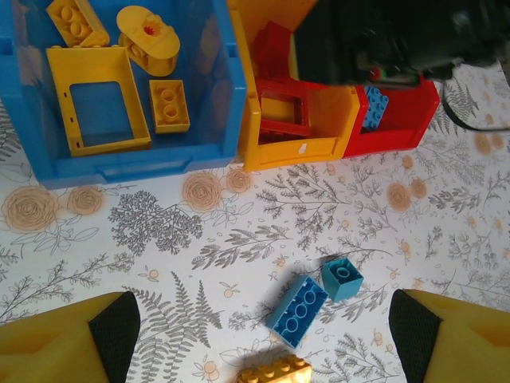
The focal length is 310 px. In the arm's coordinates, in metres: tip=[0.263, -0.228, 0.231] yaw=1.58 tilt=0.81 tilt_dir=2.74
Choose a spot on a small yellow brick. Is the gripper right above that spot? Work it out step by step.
Small yellow brick: pixel (169, 106)
Where the gripper would land: (174, 288)
Offset right in the picture ≈ -0.017 m
Offset up in the picture ≈ 0.168 m
Picture right, in the arm's axes = (cos(yaw), sin(yaw)) = (cos(1.58), sin(1.58)) = (-0.009, 1.000)
Picture up, in the arm's axes = (-sin(yaw), cos(yaw)) = (-1.000, -0.009)
Move = offset right × picture right + offset up × picture up = -0.017 × (-0.009, 1.000) + 0.168 × (-1.000, -0.009) = (-0.168, -0.019) m
New position = tip + move = (0.263, -0.228) + (-0.168, -0.019) = (0.095, -0.247) m
Length of the move = √((-0.168)² + (-0.019)²) = 0.169 m
Lined up (within 0.02 m)? 0.169 ≥ 0.02, so no
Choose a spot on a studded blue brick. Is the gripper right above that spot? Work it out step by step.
Studded blue brick: pixel (374, 104)
Where the gripper would land: (174, 288)
Offset right in the picture ≈ 0.237 m
Offset up in the picture ≈ 0.222 m
Picture right, in the arm's axes = (cos(yaw), sin(yaw)) = (cos(1.58), sin(1.58)) = (-0.009, 1.000)
Picture up, in the arm's axes = (-sin(yaw), cos(yaw)) = (-1.000, -0.009)
Move = offset right × picture right + offset up × picture up = 0.237 × (-0.009, 1.000) + 0.222 × (-1.000, -0.009) = (-0.224, 0.235) m
New position = tip + move = (0.263, -0.228) + (-0.224, 0.235) = (0.039, 0.007) m
Length of the move = √((-0.224)² + 0.235²) = 0.325 m
Lined up (within 0.02 m)? 0.325 ≥ 0.02, so no
